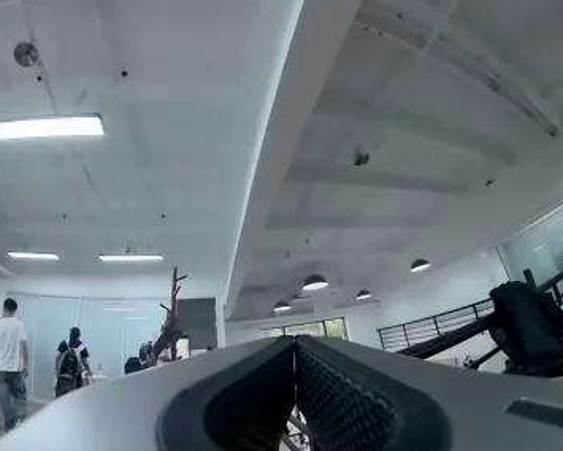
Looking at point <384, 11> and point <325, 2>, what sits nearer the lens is point <325, 2>.
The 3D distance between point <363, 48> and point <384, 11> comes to forty-four centimetres.
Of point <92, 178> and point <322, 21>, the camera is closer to point <322, 21>.
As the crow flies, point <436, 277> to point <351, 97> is five hundred seventy-one centimetres.
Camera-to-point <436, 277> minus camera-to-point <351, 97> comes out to three hundred thirty-five centimetres.
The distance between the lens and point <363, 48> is two hundred two centimetres.
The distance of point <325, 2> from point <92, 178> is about three hundred eighty-seven centimetres.
